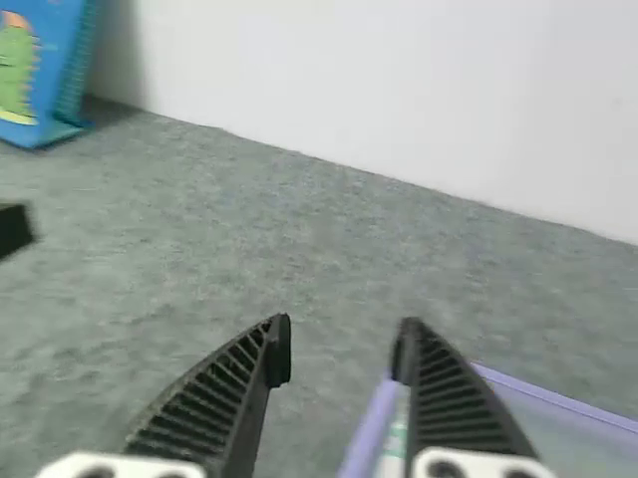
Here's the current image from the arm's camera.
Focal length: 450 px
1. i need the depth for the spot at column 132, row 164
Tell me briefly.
482 mm or so.
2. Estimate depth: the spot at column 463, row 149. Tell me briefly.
472 mm, roughly.
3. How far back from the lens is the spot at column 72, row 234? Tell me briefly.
About 389 mm from the camera.
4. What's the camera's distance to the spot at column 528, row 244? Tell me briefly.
Close to 439 mm.
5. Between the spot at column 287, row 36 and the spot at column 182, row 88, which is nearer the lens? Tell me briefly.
That's the spot at column 287, row 36.
